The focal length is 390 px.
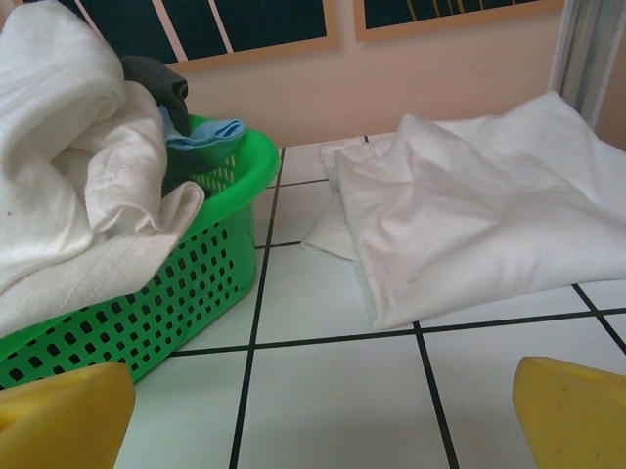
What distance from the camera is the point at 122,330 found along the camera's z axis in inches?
7.59

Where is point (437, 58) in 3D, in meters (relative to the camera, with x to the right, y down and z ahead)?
(0.141, -0.203, 0.432)

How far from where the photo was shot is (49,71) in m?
0.177

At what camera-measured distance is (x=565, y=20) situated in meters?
0.409

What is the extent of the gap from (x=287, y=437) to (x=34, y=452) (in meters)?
0.143

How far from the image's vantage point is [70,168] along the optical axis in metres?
0.172

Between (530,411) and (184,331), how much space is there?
19.3 cm

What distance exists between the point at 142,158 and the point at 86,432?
0.111m

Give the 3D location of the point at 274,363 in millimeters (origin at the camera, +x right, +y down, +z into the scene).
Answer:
(-22, 72, 222)

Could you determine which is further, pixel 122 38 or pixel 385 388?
pixel 122 38

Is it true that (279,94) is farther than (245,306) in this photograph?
Yes

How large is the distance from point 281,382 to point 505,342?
0.125 metres

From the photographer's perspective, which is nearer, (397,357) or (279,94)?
(397,357)

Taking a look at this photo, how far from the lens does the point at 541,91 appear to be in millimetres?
453

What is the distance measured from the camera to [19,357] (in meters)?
0.156

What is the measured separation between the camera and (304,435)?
0.611ft

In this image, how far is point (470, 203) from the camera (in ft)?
0.893
